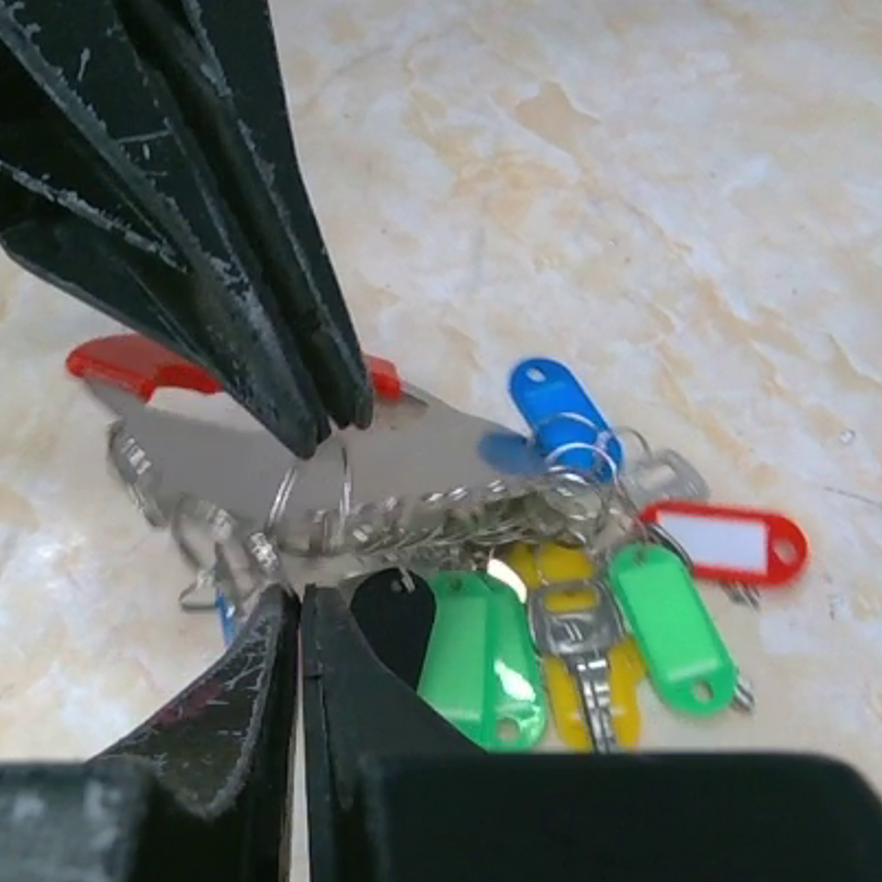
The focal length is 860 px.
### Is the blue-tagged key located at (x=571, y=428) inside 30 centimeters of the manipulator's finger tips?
yes

